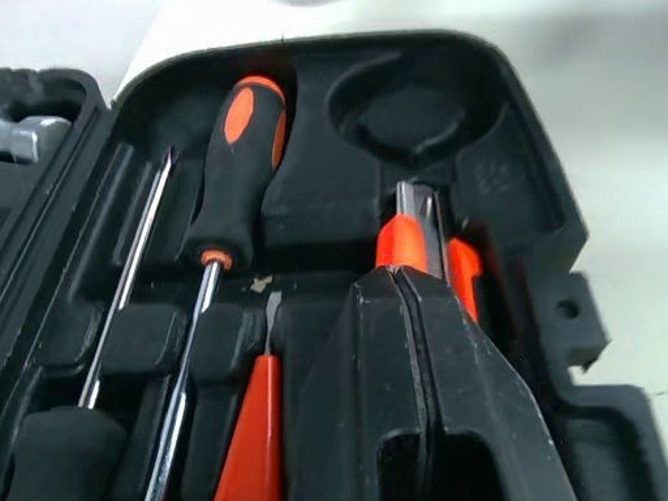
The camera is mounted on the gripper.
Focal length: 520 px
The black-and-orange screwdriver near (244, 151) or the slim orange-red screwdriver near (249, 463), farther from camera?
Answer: From the camera's viewpoint, the farther of the black-and-orange screwdriver near (244, 151) and the slim orange-red screwdriver near (249, 463) is the black-and-orange screwdriver.
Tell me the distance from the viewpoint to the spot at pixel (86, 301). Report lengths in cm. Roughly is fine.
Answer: Seen from the camera, the spot at pixel (86, 301) lies at a depth of 14 centimeters.
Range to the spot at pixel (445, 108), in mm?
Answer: Looking through the camera, the spot at pixel (445, 108) is about 173 millimeters away.
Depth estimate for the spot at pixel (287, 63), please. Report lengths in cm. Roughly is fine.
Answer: The distance from the camera to the spot at pixel (287, 63) is 19 centimeters.
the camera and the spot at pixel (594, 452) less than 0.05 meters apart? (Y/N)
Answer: N
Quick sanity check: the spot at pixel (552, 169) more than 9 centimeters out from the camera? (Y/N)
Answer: Y
